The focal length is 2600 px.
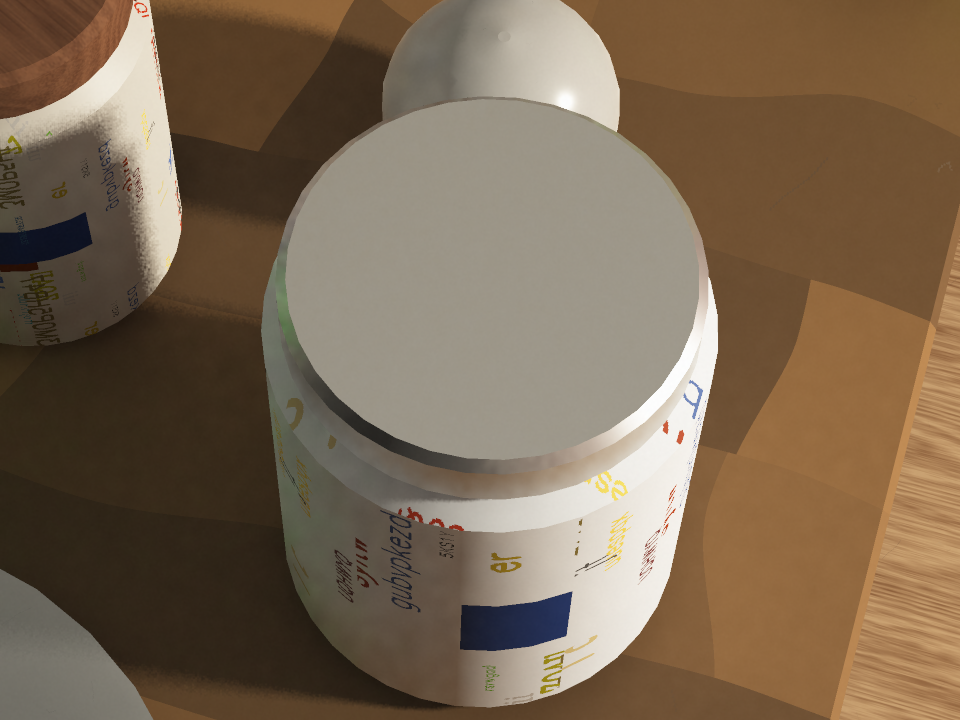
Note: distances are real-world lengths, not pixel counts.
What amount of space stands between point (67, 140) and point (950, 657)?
32.07 inches

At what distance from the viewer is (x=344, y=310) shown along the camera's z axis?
0.487 meters

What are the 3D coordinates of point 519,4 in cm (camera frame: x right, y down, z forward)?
(0.9, -8.2, 60.1)

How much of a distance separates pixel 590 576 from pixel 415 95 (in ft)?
0.445

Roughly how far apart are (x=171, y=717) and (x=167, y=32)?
18.4 centimetres

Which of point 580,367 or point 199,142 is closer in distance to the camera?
point 580,367

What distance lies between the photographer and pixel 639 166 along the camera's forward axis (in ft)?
1.651

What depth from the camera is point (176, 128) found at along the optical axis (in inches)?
25.50

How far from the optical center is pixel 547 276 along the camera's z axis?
0.491 meters

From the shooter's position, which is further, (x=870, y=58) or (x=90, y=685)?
(x=870, y=58)

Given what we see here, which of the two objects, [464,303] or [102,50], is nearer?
[464,303]

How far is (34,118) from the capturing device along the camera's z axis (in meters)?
0.536

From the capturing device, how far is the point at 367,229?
49.5cm

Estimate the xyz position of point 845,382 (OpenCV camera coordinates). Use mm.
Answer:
(87, 5, 618)

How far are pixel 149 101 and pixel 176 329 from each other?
7.5cm

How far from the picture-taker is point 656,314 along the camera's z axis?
1.601ft

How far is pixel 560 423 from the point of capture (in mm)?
477
